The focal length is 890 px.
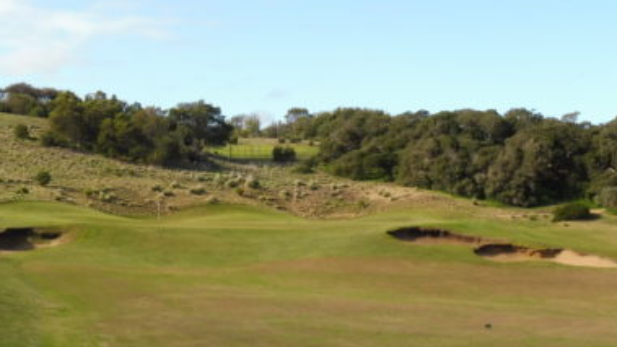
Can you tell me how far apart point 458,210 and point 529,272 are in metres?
32.8

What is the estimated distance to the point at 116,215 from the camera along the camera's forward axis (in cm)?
6757

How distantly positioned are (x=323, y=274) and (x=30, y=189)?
123ft

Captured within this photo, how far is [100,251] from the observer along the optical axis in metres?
46.7

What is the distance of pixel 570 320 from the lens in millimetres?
31302

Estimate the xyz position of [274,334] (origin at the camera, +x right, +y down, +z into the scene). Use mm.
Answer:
(-1045, 4920, 27016)

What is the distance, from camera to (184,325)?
93.2ft

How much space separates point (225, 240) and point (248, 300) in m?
16.5

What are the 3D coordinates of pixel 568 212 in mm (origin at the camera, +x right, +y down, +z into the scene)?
(18504, 2794, 63745)

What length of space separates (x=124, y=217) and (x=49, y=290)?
32.4 meters

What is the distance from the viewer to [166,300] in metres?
33.3

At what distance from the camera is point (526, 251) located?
49020 millimetres

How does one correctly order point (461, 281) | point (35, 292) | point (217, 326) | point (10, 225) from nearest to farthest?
point (217, 326) → point (35, 292) → point (461, 281) → point (10, 225)

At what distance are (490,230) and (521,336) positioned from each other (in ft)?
80.5

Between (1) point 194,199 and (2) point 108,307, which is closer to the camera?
(2) point 108,307

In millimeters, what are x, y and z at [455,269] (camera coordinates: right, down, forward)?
(7333, 4821, 44692)

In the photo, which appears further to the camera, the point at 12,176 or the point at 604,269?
the point at 12,176

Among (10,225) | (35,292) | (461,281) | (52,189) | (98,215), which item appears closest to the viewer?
(35,292)

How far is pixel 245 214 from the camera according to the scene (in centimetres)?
7139

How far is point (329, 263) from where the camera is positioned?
147ft

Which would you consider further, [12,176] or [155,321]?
[12,176]

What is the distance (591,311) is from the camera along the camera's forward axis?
112 feet

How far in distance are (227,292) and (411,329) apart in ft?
32.5
